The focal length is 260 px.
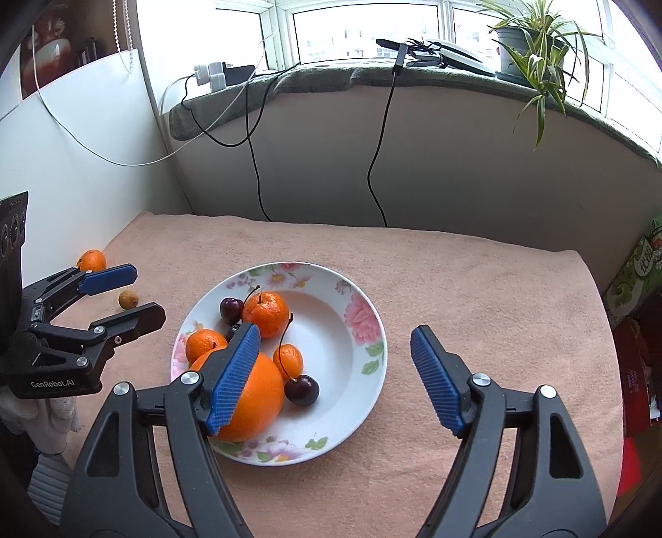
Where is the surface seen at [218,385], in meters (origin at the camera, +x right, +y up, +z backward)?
(-0.038, -0.041, -0.071)

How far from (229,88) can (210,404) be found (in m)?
0.492

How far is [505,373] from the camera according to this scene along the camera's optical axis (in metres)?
0.164

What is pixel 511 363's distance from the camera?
0.554ft

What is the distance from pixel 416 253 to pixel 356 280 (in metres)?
0.078

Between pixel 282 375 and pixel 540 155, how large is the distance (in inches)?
18.41

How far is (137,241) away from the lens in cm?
37.7

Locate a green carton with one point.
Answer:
(637, 269)

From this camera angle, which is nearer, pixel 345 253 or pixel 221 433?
pixel 221 433

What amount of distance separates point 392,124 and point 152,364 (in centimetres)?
44.3

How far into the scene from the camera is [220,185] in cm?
50.9

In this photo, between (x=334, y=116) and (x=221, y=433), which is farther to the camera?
(x=334, y=116)

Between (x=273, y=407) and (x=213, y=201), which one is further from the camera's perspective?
(x=213, y=201)

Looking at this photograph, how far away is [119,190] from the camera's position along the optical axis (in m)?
0.385

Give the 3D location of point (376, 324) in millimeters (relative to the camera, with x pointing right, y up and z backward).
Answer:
(33, -47, -186)

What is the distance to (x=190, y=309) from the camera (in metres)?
0.256

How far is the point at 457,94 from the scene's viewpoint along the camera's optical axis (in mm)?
277

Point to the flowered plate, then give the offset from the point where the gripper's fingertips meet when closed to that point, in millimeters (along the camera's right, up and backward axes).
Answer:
[364,315], offset (24, -5, -68)

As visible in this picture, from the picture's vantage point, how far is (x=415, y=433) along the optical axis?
5.77 inches

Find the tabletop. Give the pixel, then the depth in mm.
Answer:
[455,298], 227 mm
